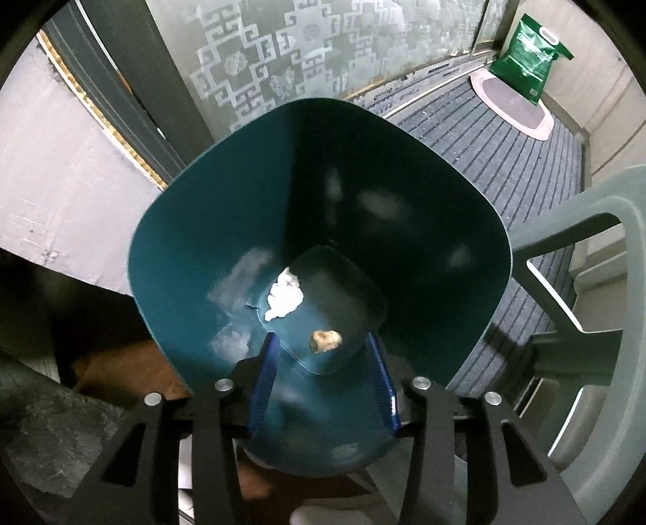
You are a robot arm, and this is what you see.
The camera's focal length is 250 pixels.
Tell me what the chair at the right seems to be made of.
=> The chair seems to be made of molded plastic.
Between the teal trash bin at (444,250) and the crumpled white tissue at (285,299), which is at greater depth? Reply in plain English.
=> The crumpled white tissue is farther.
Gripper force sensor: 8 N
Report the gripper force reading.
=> 8 N
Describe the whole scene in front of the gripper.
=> A dark teal bin sits below the gripper, with a few bits of litter at the bottom. A grey-green chair is to the right, and a green packet lies in the far corner on a ridged grey floor. Behind the bin is a panel with a geometric and floral pattern.
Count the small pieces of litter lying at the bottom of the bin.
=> Two pieces
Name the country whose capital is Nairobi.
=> Kenya
